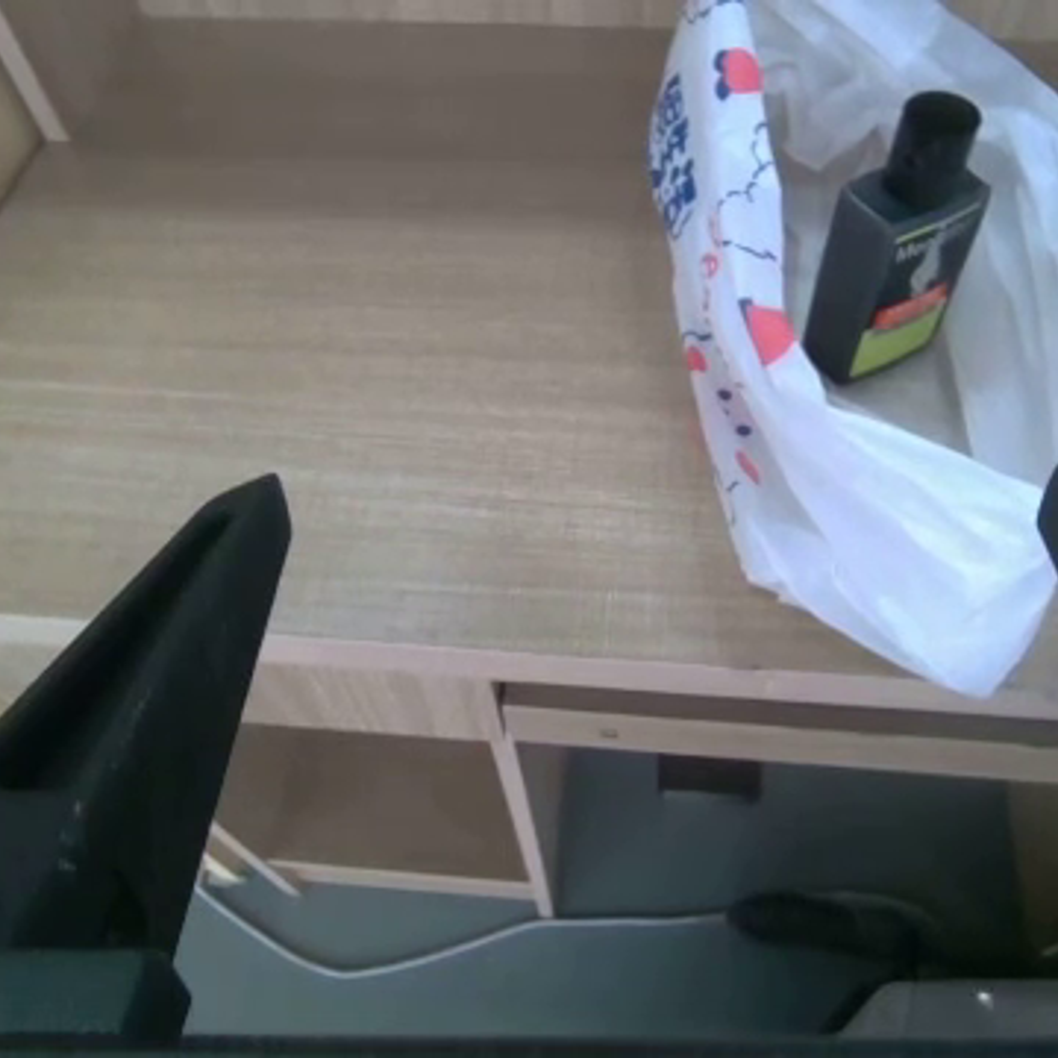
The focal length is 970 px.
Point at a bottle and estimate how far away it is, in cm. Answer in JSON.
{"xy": [912, 207], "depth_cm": 36.6}
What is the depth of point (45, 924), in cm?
7.2
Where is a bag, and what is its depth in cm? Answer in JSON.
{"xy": [880, 515], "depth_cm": 30.0}
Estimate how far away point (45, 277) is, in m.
0.48
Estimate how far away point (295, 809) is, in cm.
87.8
